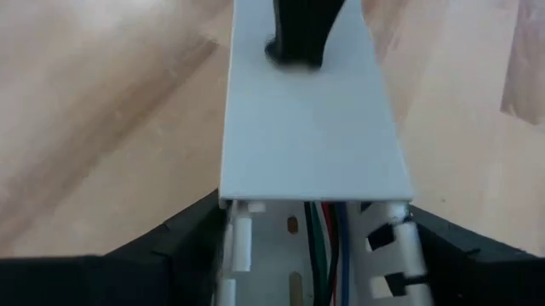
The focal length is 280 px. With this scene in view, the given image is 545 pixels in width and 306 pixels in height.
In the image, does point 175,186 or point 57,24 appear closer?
point 175,186

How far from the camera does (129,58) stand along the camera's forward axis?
152 millimetres

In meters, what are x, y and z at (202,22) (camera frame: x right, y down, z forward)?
(-0.045, -0.082, 0.171)

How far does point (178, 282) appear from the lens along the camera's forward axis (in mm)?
62

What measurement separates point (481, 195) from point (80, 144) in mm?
195

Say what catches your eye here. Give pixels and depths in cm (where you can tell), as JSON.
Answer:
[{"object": "flat white lid", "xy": [311, 127], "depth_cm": 7.9}, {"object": "cables", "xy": [328, 241]}]

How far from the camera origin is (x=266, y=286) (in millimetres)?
106

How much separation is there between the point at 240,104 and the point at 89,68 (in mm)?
114

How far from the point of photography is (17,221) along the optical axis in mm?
107

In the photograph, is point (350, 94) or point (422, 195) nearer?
point (350, 94)

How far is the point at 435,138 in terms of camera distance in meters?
0.151

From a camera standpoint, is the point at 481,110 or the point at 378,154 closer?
the point at 378,154

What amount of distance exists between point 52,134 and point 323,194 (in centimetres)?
12.9

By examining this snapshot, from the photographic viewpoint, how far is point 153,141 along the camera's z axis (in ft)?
0.428

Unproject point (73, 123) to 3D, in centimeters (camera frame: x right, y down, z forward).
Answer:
(-9.6, -1.5, 13.0)

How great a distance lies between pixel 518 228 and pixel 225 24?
19.4 centimetres

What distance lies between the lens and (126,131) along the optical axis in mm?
131

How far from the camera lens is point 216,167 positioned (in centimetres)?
12.8
